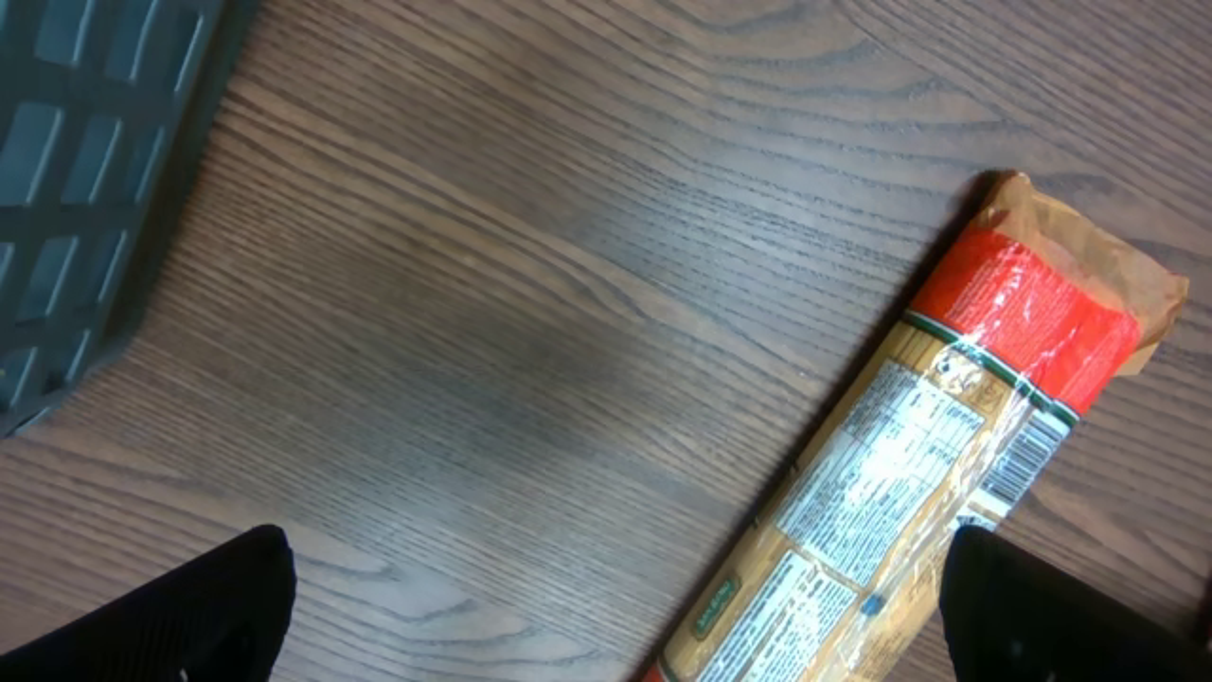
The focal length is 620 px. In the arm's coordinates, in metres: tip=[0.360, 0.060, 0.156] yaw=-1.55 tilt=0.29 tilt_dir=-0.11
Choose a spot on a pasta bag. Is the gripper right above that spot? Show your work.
Pasta bag: at (930, 455)
Spot straight below the gripper: (591, 358)
Offset right in the picture ≈ 0.129 m
Offset up in the picture ≈ -0.031 m
Picture right, in the arm's axes = (cos(yaw), sin(yaw)) = (cos(-1.55), sin(-1.55)) = (0.021, -1.000)
Picture up, in the arm's axes = (-sin(yaw), cos(yaw)) = (1.000, 0.021)
Move = offset right * picture right + offset up * picture up = 0.129 * (0.021, -1.000) + (-0.031) * (1.000, 0.021) = (-0.028, -0.130) m
New position = tip + move = (0.360, 0.060) + (-0.028, -0.130) = (0.332, -0.070) m
Length of the move = sqrt((-0.028)^2 + (-0.130)^2) = 0.133 m
Lined up (within 0.02 m)? 0.133 >= 0.02, so no
